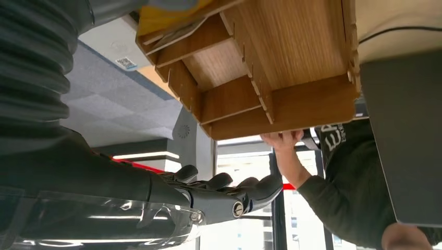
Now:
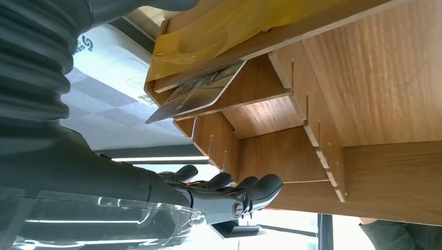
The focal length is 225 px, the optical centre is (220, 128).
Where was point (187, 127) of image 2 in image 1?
[165, 73]
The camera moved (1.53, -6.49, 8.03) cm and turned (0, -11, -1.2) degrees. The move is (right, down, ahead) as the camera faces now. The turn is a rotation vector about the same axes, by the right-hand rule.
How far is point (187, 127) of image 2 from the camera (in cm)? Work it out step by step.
Same point in image 1: (165, 73)
Lens distortion: small
With the camera's turn undone = (165, 73) rotated by (0, 11, 1.2) degrees = (210, 74)
Disparity in y = 74 − 127 = -53 px
Pixels from centre = 74 − 128 = -54 px
Depth = (focal length × move down − pixels from centre × move ahead) / disparity = (225 × (-6.49) − (-54) × 8.03) / (-53) = (-1460.25 − (-433.62)) / (-53) = -1026.63 / (-53) = 19.4 cm
